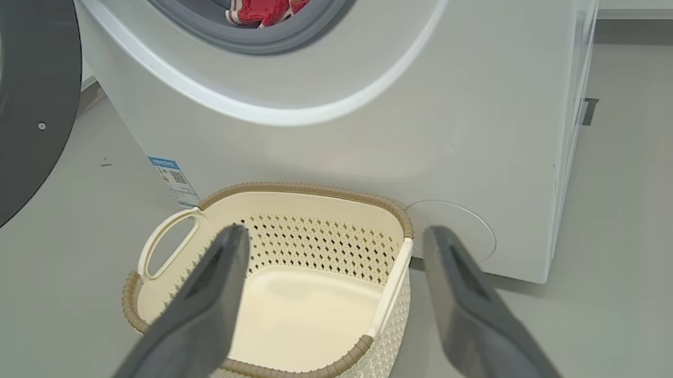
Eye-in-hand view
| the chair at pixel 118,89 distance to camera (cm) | not in the image |
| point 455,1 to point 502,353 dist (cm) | 33 |
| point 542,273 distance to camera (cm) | 49 |
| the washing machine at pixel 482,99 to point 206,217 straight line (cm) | 35 |
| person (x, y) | no person visible |
